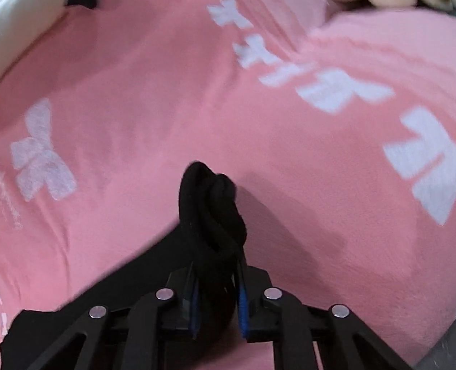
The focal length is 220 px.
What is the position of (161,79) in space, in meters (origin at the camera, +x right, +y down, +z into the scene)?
(-0.128, -0.211, 0.395)

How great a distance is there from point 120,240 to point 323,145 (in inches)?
10.62

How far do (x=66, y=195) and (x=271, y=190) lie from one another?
0.452 meters

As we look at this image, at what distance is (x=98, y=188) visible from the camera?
383 millimetres

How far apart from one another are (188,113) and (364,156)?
11.49 inches

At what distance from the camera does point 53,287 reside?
0.343 m

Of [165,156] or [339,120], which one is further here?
[165,156]

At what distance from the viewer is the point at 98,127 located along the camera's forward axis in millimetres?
393

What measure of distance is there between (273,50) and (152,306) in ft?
1.580

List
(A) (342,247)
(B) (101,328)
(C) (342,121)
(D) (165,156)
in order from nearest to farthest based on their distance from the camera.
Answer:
1. (B) (101,328)
2. (A) (342,247)
3. (C) (342,121)
4. (D) (165,156)

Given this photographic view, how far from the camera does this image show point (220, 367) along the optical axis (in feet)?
0.424

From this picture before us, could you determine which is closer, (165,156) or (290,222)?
(290,222)

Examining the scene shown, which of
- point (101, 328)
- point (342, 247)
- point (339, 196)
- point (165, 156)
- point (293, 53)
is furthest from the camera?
point (293, 53)

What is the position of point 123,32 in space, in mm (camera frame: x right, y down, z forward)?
(-231, -350, 379)

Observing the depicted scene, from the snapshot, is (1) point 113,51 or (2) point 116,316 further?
(1) point 113,51

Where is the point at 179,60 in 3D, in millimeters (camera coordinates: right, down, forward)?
(-96, -255, 398)

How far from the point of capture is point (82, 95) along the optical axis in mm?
387

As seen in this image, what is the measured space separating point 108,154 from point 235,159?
28.2cm

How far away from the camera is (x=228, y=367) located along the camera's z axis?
12.6 cm

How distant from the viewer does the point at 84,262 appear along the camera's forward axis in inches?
12.22

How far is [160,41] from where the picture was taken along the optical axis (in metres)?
0.395

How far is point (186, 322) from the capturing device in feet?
0.205

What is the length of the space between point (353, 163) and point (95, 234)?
1.250 feet
